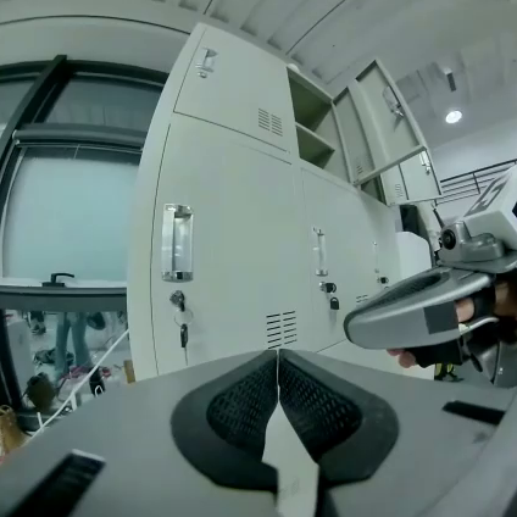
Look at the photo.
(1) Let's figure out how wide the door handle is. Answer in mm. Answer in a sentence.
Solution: I'd estimate 43 millimeters.
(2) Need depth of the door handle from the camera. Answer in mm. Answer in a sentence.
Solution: The depth is 239 millimeters.
